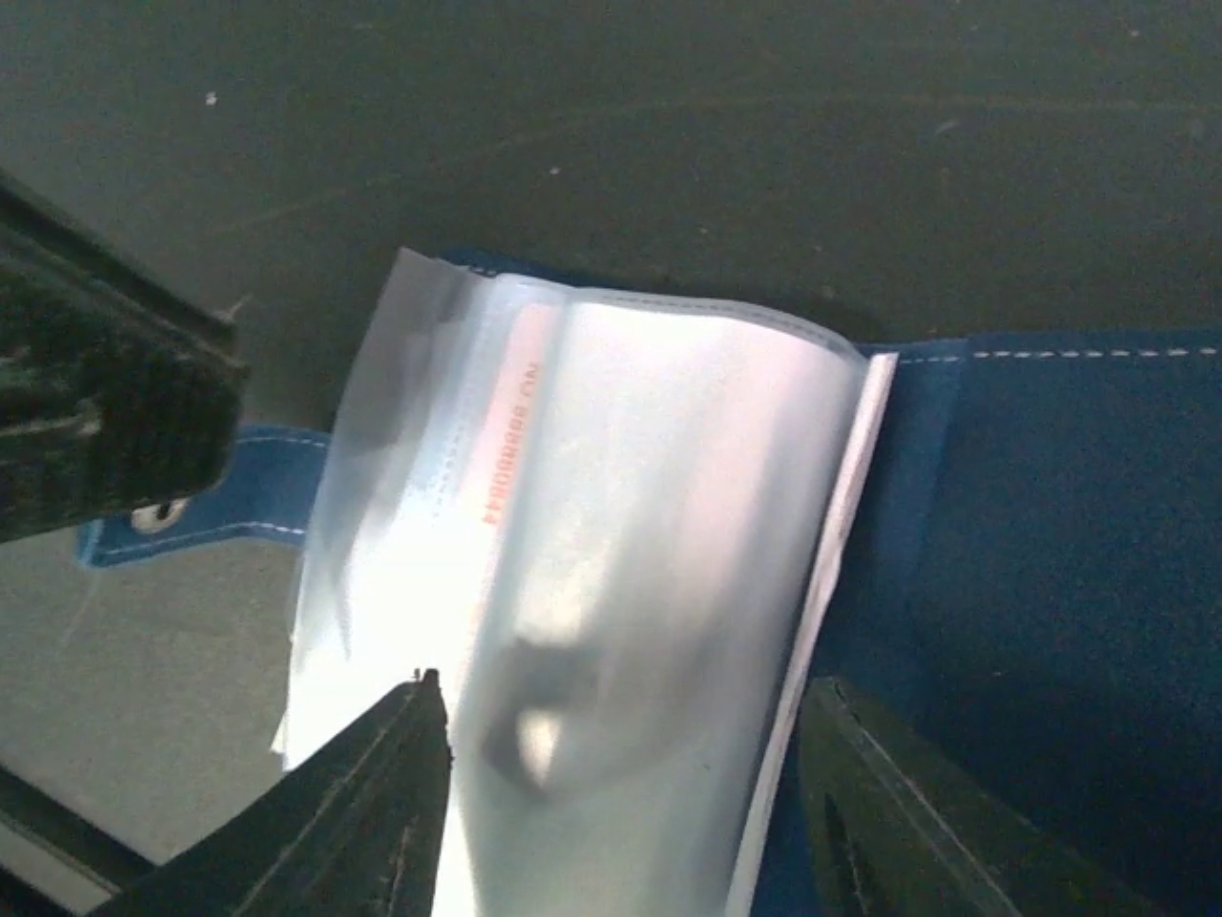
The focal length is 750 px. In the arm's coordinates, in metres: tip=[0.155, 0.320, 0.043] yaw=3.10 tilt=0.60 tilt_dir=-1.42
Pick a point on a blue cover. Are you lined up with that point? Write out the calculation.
Blue cover: pixel (1028, 600)
Going straight down, the gripper lands at: (636, 700)
Error right in the picture ≈ 0.060 m
Error up in the picture ≈ 0.014 m
Picture right, in the arm's axes = (cos(yaw), sin(yaw)) = (cos(3.10), sin(3.10)) = (-0.999, 0.042)
Picture up, in the arm's axes = (-sin(yaw), cos(yaw)) = (-0.042, -0.999)
Move = error right · picture right + error up · picture up = 0.060 · (-0.999, 0.042) + 0.014 · (-0.042, -0.999) = (-0.061, -0.011) m
Goal = tip + move = (0.155, 0.320) + (-0.061, -0.011) = (0.094, 0.309) m
Distance to move = √((-0.061)² + (-0.011)²) = 0.062 m
Lined up (within 0.02 m)? 0.062 ≥ 0.02, so no
